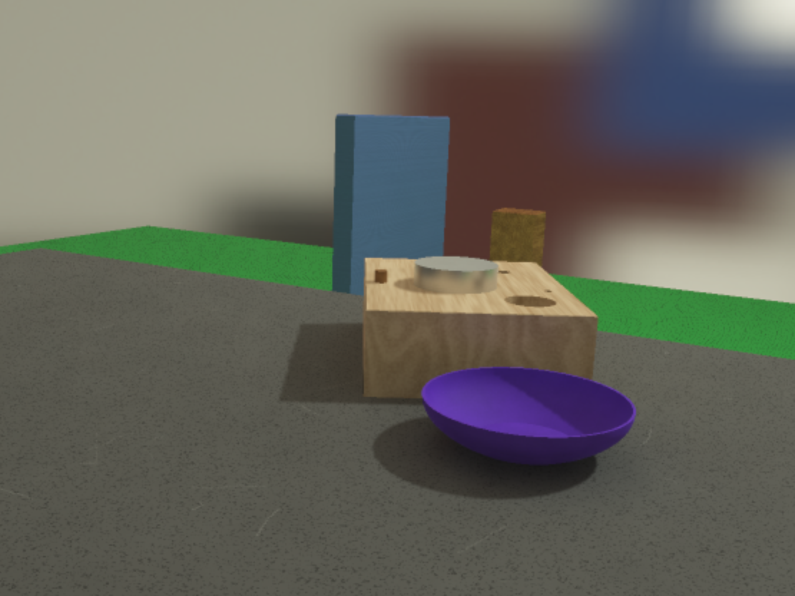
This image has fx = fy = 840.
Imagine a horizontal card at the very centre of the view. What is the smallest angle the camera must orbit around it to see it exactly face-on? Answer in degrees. 78
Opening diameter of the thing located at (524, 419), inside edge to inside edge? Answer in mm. 90
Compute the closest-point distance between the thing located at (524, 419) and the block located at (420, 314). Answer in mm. 17
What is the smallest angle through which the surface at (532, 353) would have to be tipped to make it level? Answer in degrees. 90
